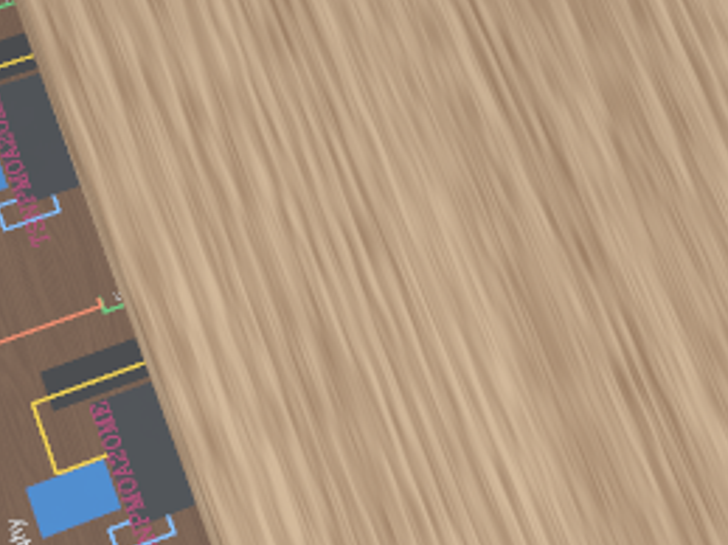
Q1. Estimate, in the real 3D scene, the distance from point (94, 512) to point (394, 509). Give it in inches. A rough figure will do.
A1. Approx. 34 inches.

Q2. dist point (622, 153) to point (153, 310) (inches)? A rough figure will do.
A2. Approx. 3 inches.

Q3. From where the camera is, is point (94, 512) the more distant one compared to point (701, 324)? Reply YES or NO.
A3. YES.

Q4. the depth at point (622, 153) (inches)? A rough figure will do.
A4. Approx. 9 inches.

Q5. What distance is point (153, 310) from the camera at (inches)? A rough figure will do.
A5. Approx. 9 inches.

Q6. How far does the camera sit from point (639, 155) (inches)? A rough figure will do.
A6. Approx. 9 inches.

